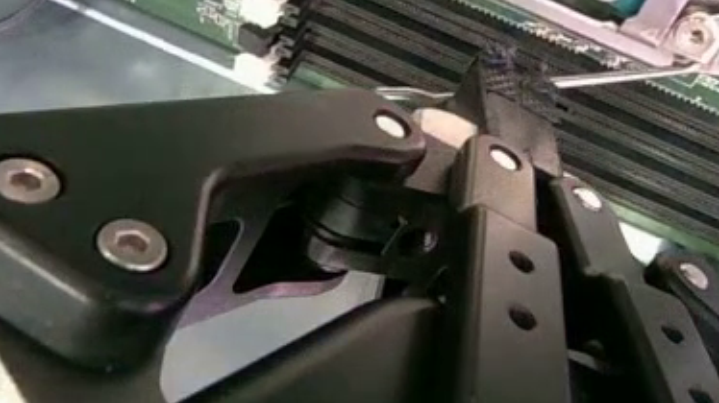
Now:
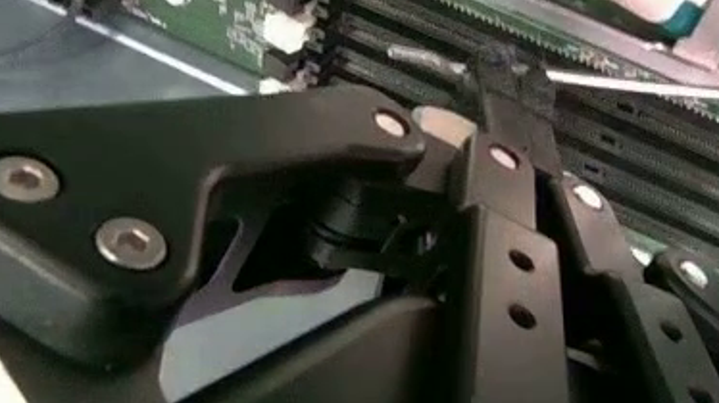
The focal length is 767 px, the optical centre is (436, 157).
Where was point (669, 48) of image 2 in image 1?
[618, 26]
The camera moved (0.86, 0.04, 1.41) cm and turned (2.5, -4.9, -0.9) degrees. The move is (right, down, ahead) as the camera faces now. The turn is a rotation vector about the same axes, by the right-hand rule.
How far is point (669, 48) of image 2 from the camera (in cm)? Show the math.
Same point in image 1: (618, 26)
Lens distortion: small
Corrected for the turn = (618, 26) rotated by (-2.5, 4.9, 0.9) degrees = (689, 61)
Disparity in x = 689 − 669 = 20 px
Pixels from centre = 689 − 436 = 253 px
Depth = (focal length × move right − pixels from centre × move ahead) / disparity = (767 × 0.86 − 253 × 1.41) / 20 = (659.62 − 356.73) / 20 = 302.89 / 20 = 15.1 cm
